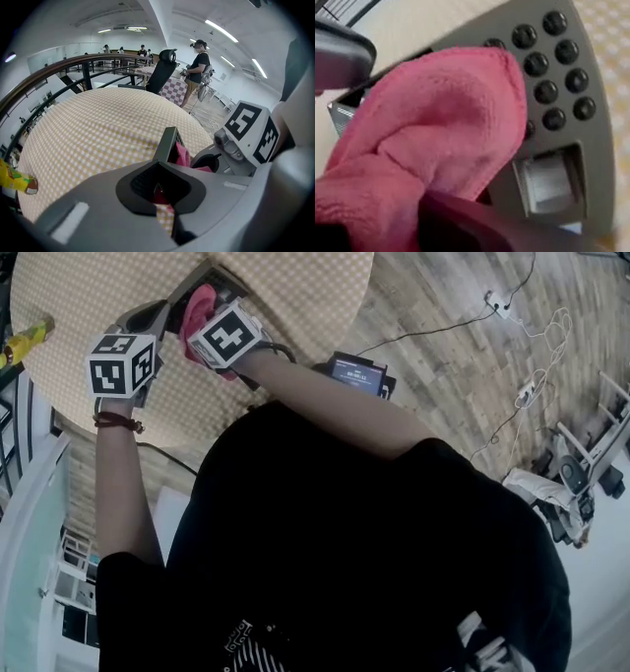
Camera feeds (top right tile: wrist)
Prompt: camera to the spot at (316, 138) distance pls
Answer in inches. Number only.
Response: 12.4

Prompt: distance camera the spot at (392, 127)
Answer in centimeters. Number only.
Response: 6.5

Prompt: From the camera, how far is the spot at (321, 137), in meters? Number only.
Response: 0.307

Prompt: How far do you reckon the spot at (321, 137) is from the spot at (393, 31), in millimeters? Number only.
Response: 309

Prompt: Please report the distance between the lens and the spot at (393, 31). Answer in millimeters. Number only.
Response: 381

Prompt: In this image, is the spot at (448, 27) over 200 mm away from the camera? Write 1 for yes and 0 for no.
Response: 1

